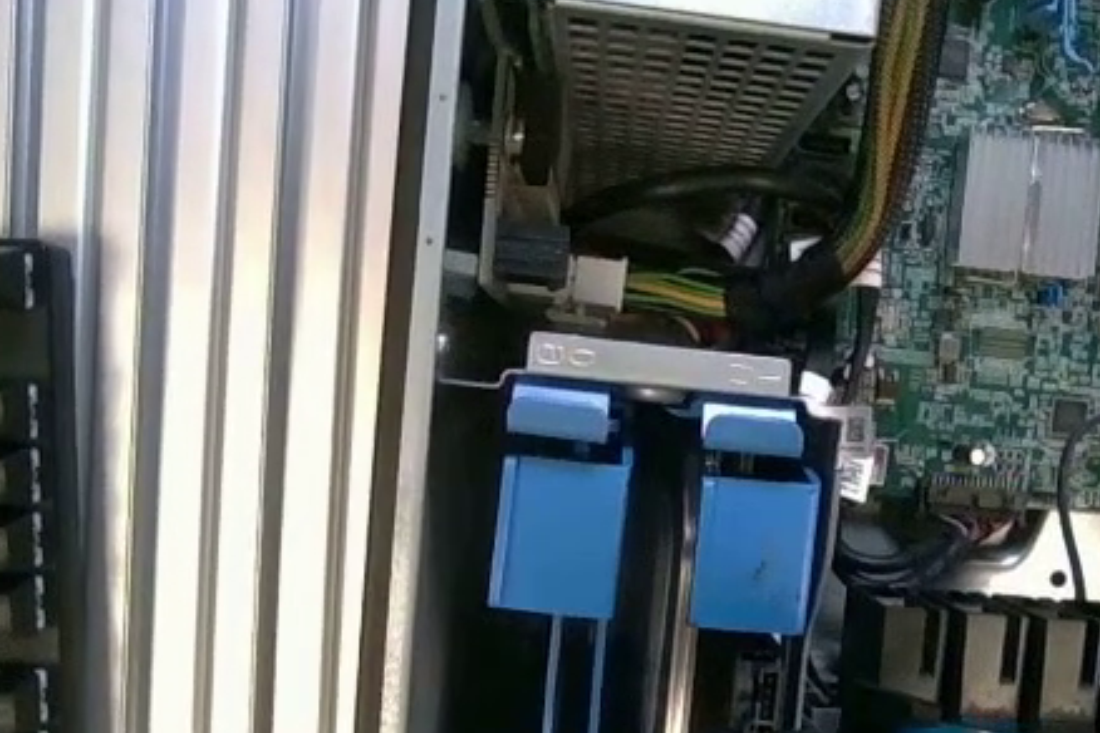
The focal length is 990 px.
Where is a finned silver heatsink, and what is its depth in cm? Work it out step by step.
Position in the image: (1028, 184)
Edge pixels: (1026, 274), (1036, 131)
Span in the image = sqrt((1036 - 1026)^2 + (274 - 131)^2) = 143 px
Real span ≈ 4.4 cm
Distance = focal length * real span / span in the image = 990 * 4.4 / 143 = 30.5 cm
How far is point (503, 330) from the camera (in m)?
0.200
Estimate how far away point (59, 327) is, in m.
0.296
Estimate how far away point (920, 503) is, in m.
0.311
